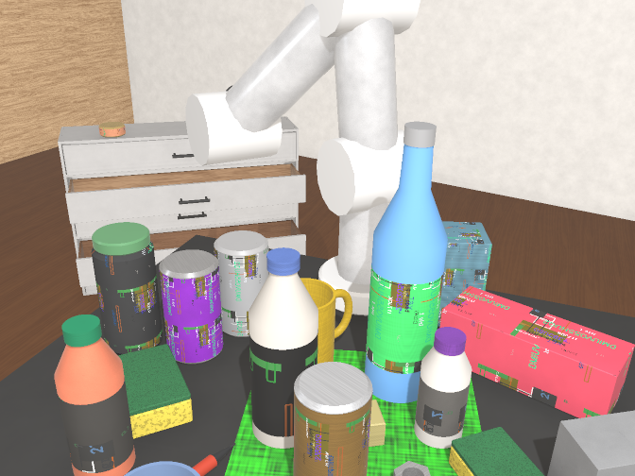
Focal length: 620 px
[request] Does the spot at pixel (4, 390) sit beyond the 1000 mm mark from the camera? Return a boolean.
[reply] false
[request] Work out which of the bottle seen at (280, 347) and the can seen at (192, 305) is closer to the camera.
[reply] The bottle is closer.
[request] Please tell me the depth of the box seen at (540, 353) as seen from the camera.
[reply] Roughly 663 mm from the viewpoint.
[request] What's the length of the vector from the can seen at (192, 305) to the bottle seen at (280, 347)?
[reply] Looks like 174 mm.
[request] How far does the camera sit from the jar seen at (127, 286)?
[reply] The jar seen at (127, 286) sits about 709 mm away.
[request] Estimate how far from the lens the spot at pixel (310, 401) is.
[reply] 499 mm.
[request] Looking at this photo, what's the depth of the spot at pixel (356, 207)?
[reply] About 777 mm from the camera.
